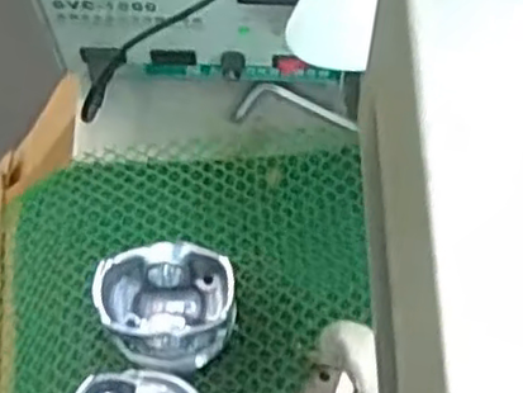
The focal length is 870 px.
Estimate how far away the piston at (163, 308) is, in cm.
54.8
